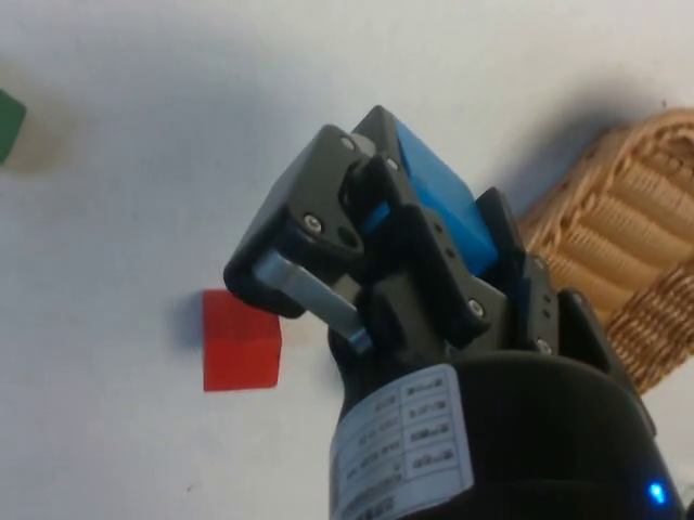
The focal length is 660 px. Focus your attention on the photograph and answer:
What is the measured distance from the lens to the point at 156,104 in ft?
1.16

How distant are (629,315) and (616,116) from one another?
17.1cm

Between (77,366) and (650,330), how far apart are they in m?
0.42

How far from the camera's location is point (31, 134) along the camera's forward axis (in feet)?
1.16

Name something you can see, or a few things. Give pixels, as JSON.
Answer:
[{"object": "white printed label", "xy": [402, 440]}]

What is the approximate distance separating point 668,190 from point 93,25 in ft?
1.18

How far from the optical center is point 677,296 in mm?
488

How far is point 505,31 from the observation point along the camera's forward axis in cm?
36.0

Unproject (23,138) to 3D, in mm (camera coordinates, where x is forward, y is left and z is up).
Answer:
(352, 173, 71)

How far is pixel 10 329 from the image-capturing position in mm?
437

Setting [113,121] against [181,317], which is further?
[181,317]

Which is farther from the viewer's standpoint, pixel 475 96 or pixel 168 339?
pixel 168 339

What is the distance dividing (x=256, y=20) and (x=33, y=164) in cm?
14.6

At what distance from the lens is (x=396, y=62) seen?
360mm

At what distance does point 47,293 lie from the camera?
423 mm

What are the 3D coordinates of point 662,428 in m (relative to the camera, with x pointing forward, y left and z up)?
(0.672, -0.316, -0.159)

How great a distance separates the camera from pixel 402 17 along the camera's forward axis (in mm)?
345

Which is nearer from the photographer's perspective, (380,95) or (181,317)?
(380,95)
